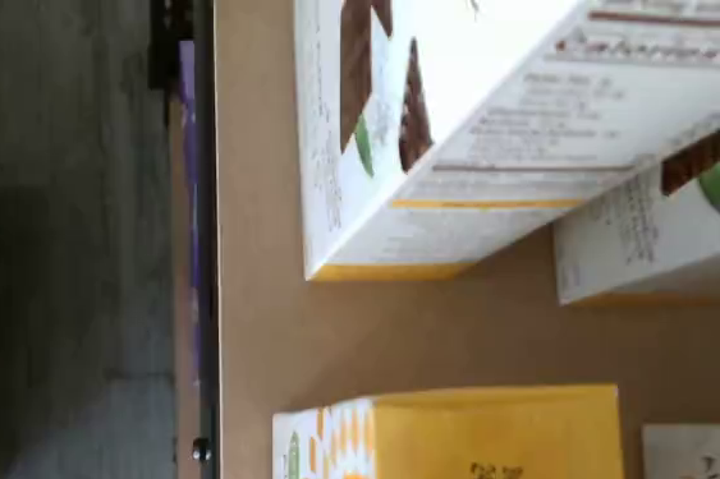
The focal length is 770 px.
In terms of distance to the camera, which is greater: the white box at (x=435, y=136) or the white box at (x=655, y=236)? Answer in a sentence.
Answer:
I think the white box at (x=655, y=236).
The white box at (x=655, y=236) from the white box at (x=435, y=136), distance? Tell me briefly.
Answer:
About 11.7 centimeters.
